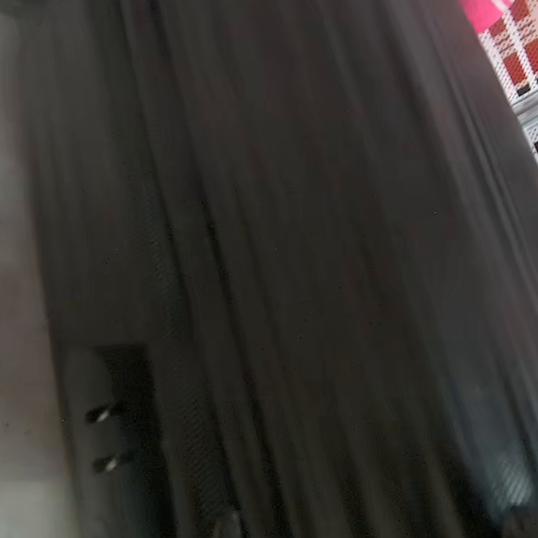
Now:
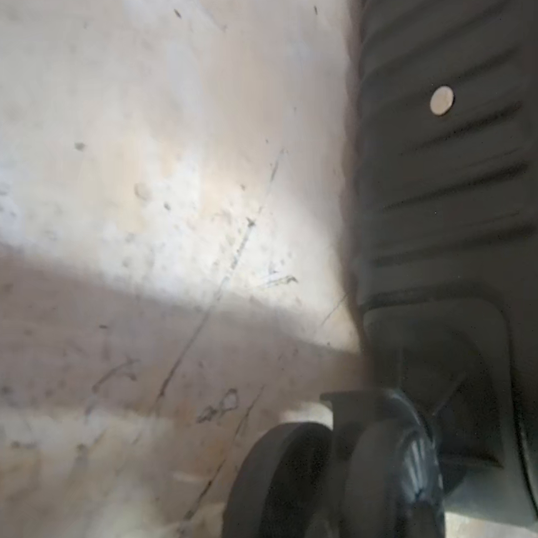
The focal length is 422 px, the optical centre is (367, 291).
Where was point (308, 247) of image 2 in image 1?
[37, 512]
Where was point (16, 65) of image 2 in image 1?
out of view
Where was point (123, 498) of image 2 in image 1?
out of view
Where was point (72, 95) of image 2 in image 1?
out of view
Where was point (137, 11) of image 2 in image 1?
out of view
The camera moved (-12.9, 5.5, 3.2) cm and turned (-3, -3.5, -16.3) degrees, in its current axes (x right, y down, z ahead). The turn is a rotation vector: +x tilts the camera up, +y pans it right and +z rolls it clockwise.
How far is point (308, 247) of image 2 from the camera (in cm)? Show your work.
In image 1: (37, 512)
Lens distortion: small, but non-square pixels can throw off triangulation
Depth by eye ≈ 16.6 cm
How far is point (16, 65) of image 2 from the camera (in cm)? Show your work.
In image 1: out of view, so can't triangulate
Depth by eye ≈ 9.0 cm
